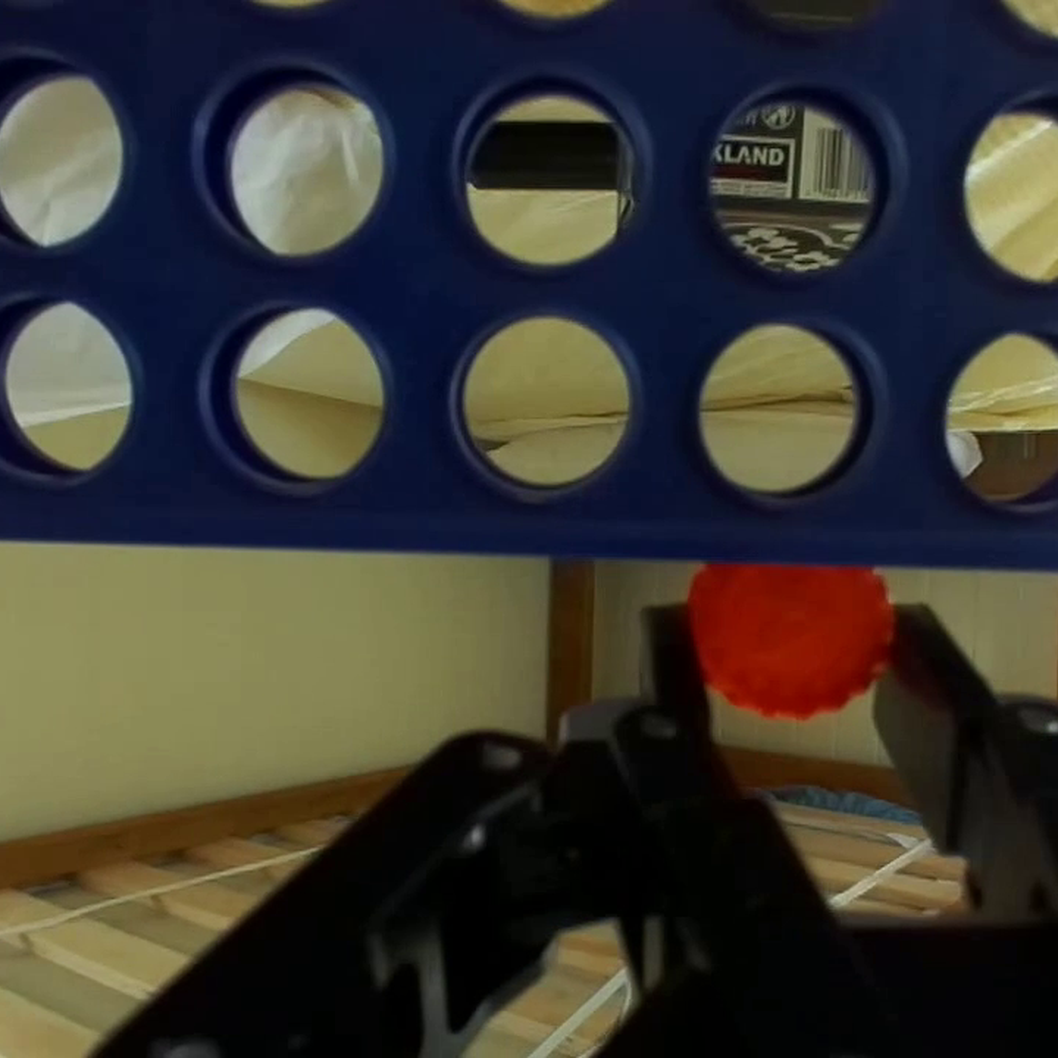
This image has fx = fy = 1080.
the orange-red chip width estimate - 2.9 cm.
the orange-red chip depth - 15.8 cm.
